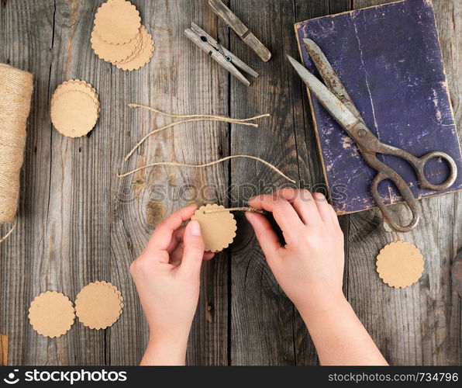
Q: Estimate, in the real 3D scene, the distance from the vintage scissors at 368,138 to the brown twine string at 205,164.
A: 153 millimetres
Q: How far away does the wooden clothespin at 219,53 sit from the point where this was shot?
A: 503 millimetres
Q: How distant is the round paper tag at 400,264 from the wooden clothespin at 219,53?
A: 263 millimetres
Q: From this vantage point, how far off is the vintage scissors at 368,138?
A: 478 millimetres
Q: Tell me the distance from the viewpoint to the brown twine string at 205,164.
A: 516 millimetres
